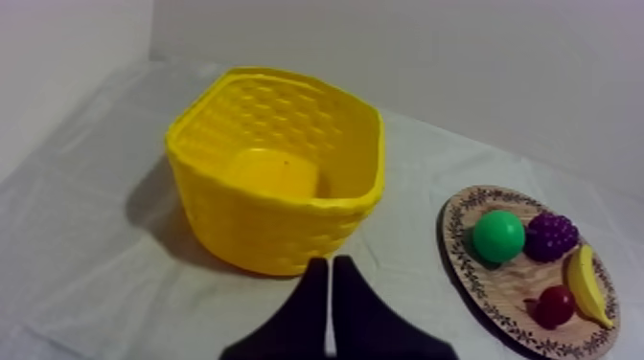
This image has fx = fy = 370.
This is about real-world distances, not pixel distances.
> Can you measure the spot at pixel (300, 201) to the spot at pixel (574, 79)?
65.1 cm
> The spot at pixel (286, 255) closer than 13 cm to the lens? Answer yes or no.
no
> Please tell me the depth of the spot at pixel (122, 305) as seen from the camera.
26.8 cm
